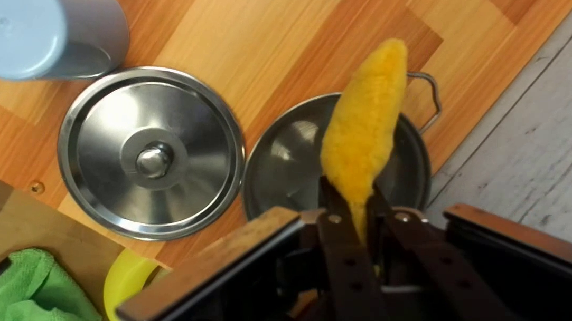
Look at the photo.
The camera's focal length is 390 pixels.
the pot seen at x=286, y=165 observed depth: 223 mm
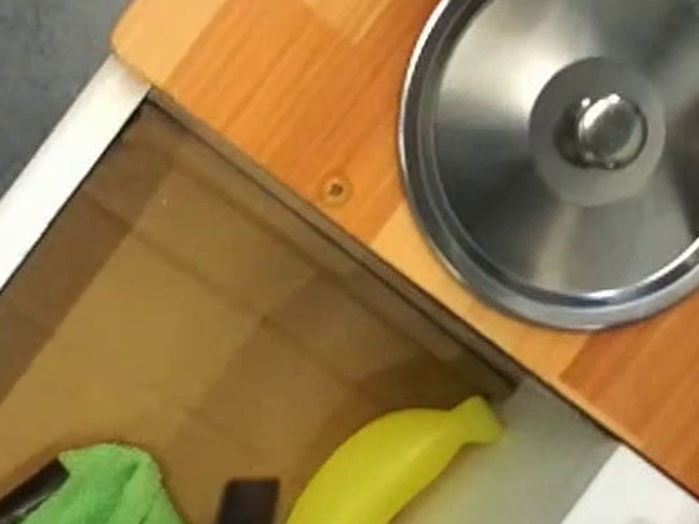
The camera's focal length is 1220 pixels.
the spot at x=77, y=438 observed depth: 377 mm
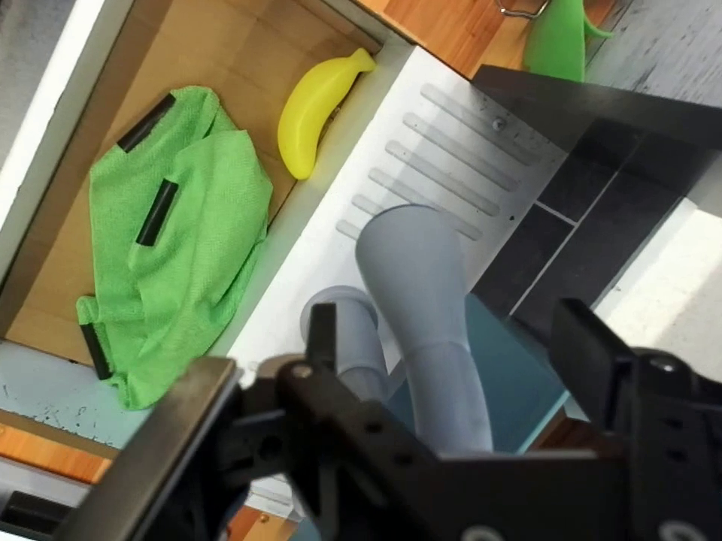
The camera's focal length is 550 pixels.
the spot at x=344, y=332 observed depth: 301 mm
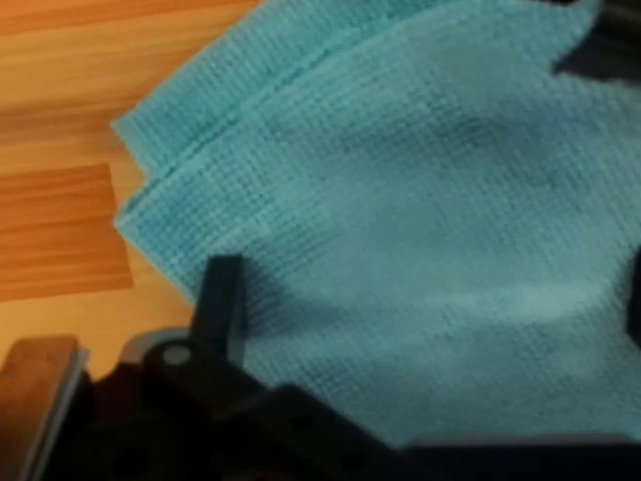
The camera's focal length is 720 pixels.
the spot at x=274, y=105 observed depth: 143 mm
